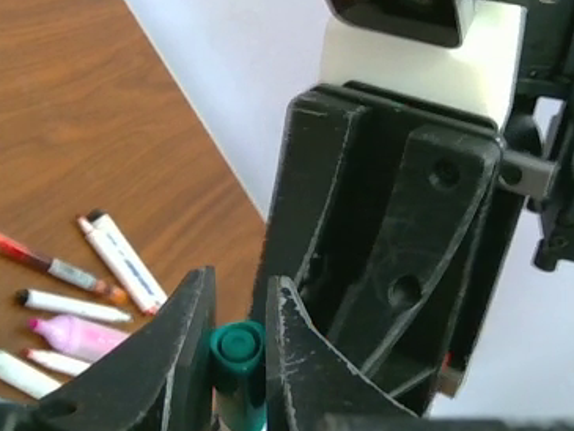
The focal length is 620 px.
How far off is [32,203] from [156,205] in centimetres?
11.7

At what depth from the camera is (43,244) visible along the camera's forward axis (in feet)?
1.270

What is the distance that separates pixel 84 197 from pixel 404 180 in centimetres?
32.0

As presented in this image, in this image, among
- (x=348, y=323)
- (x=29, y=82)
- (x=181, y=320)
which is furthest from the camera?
(x=29, y=82)

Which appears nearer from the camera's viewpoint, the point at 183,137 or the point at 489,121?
the point at 489,121

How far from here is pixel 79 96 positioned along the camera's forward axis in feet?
1.546

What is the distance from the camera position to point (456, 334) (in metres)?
0.197

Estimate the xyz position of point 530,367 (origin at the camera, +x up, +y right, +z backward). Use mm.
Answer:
(-160, 257, -655)

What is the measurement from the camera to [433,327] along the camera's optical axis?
18.3 centimetres

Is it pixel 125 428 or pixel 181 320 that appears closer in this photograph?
pixel 125 428

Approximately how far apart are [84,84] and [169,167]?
0.099 meters

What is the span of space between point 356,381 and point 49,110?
0.409m

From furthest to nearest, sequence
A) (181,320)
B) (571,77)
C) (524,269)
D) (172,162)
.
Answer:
(524,269), (172,162), (571,77), (181,320)

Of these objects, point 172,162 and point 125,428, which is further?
point 172,162

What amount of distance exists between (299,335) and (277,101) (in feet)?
1.795

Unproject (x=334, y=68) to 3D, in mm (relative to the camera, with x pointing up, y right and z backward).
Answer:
(45, 14, -187)

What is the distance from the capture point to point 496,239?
0.184 m

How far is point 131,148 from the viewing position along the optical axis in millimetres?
498

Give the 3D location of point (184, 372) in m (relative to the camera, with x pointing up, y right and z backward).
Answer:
(-0.023, -0.015, -0.091)

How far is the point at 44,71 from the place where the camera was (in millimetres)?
451

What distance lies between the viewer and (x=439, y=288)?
0.177 m

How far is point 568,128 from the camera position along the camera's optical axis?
0.238 metres

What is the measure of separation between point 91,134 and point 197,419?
397 millimetres
